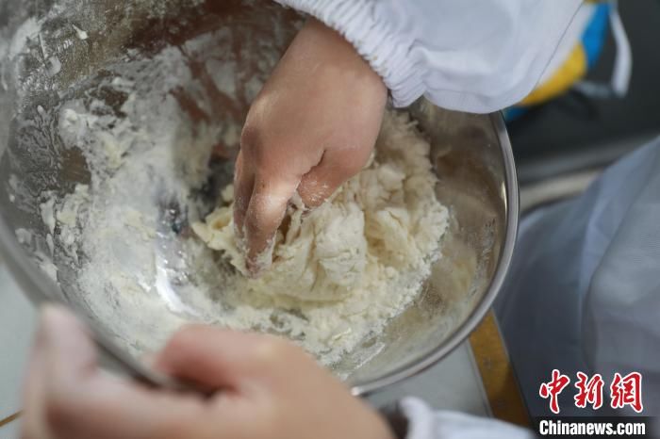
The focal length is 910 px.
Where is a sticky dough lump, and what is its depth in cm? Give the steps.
Pixel: (350, 227)
Edge pixels: (242, 280), (437, 180)
Size in pixels = √((437 - 242)² + (280 - 180)²) = 219 px
Real size ≈ 12.5 cm
Distance from the camera = focal length · real size / size in pixels = 910 · 12.5 / 219 = 51.9 cm
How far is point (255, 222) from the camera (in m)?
0.481
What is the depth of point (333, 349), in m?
0.500
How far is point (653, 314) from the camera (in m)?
0.486
